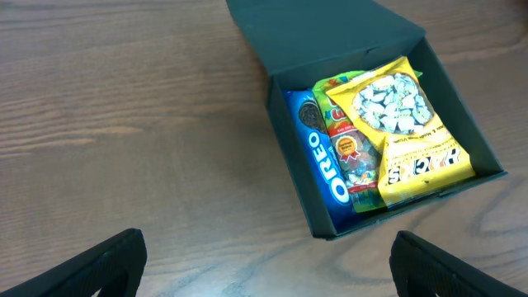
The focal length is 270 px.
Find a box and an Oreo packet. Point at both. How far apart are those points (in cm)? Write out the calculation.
Box: pixel (316, 40), depth: about 33.2 cm
Oreo packet: pixel (303, 107), depth: about 32.0 cm
Gap across the image: about 8.8 cm
Depth gap = 33.2 - 32.0 = 1.2 cm
Distance = sqrt(gap across the image^2 + depth gap^2) = sqrt(8.8^2 + 1.2^2) = 8.9 cm
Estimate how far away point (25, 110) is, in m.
0.35
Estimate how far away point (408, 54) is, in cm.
34.5
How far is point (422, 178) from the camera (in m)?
0.30
